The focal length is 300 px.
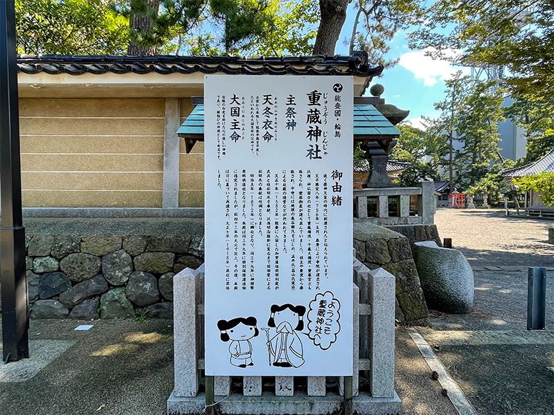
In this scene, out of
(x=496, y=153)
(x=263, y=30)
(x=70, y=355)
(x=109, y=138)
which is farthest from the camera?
(x=496, y=153)

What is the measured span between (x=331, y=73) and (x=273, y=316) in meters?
2.28

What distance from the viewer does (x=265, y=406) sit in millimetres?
2354

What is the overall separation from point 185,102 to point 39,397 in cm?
448

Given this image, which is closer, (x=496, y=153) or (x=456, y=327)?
(x=456, y=327)

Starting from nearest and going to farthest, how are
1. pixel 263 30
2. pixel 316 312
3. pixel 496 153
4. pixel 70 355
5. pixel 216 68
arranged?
pixel 316 312, pixel 70 355, pixel 216 68, pixel 263 30, pixel 496 153

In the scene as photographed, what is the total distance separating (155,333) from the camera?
378 cm

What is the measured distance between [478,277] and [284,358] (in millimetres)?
6984

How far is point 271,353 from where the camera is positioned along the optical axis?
2363mm

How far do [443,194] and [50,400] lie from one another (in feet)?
143

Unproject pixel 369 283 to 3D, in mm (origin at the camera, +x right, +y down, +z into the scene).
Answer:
(783, 643, 2504)

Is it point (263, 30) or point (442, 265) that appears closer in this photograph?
point (442, 265)

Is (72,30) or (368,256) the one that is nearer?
(368,256)

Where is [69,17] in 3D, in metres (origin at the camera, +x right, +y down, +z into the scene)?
(-7.46, -6.84, 10.63)

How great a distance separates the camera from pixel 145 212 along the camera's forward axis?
5199mm

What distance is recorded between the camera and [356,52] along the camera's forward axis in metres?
4.08

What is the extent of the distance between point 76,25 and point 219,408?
13765 millimetres

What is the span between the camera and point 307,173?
240 cm

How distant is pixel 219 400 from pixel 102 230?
3.24 m

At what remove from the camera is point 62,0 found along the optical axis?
413 inches

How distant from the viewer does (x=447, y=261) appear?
4918 mm

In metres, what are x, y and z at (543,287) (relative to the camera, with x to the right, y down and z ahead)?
(2.69, 0.81, 2.99)

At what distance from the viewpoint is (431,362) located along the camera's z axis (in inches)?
124
